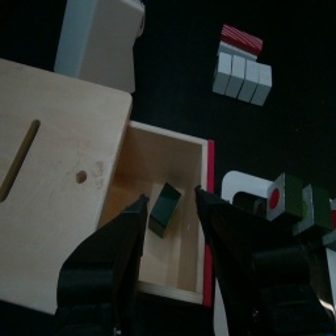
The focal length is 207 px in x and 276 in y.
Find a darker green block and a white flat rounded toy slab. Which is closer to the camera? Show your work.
Darker green block: pixel (163, 210), depth ≈ 22.3 cm
White flat rounded toy slab: pixel (238, 184), depth ≈ 25.7 cm
Compare the depths: 22.3 < 25.7
Closer: darker green block
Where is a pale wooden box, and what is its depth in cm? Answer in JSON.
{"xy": [66, 144], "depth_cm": 16.7}
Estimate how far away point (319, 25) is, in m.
0.457
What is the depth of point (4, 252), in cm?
13.5
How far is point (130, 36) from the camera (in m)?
0.265
